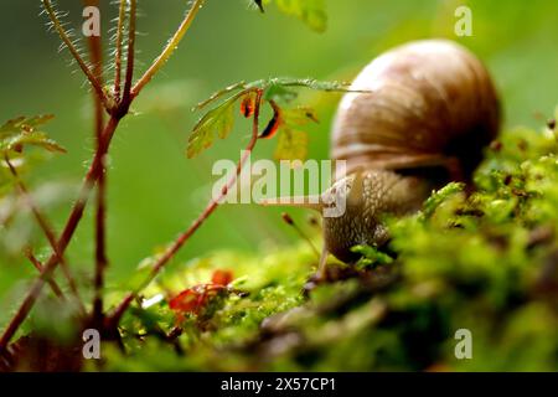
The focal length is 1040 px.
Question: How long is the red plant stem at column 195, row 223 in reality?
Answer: 5.5cm

